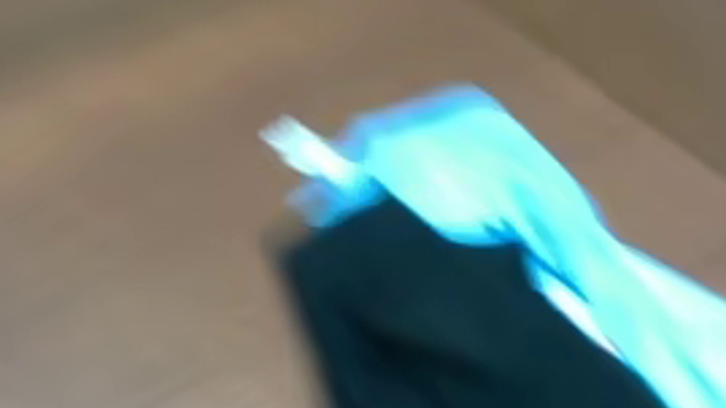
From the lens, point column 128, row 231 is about 47.9 centimeters away.
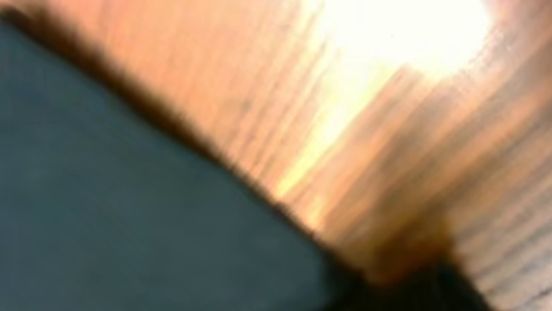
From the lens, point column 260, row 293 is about 13.4 centimeters away.
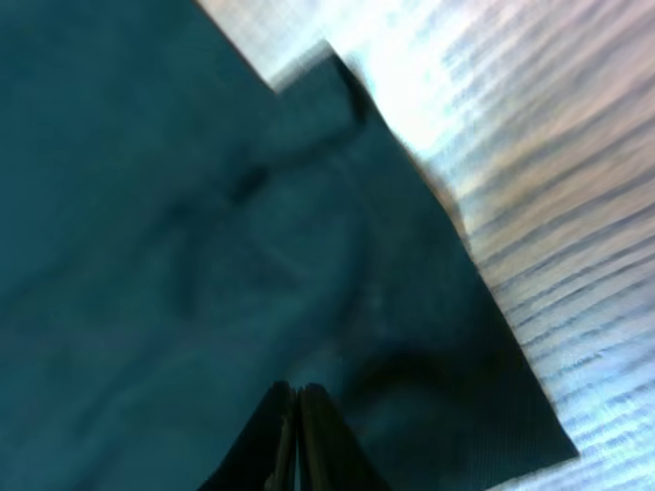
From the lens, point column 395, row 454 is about 15.4 centimeters away.
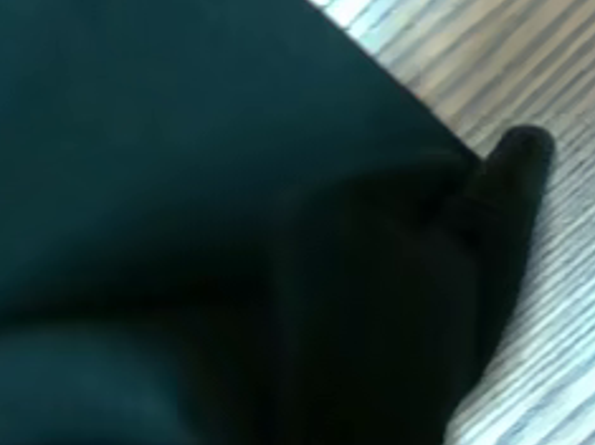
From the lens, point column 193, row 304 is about 25.7 centimeters away.
